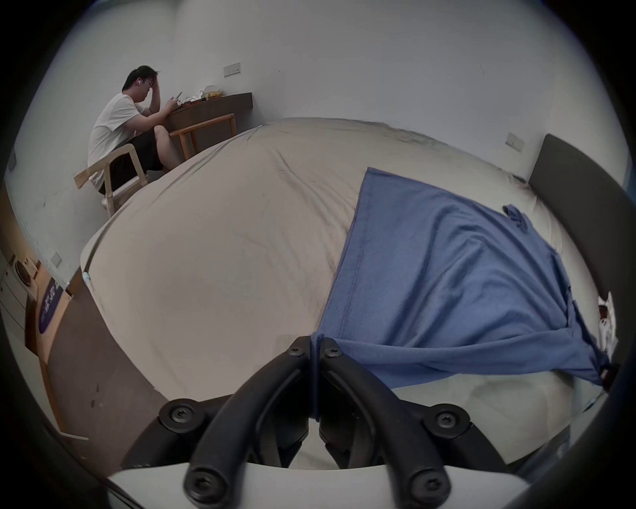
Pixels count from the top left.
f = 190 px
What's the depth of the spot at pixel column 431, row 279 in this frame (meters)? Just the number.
0.218

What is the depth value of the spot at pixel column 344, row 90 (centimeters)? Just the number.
92.7

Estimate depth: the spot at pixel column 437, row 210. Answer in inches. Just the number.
12.7

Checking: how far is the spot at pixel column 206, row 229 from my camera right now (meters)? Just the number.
0.294

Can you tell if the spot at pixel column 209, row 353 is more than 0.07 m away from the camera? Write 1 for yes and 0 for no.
1

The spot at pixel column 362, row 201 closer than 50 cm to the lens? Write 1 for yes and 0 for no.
1

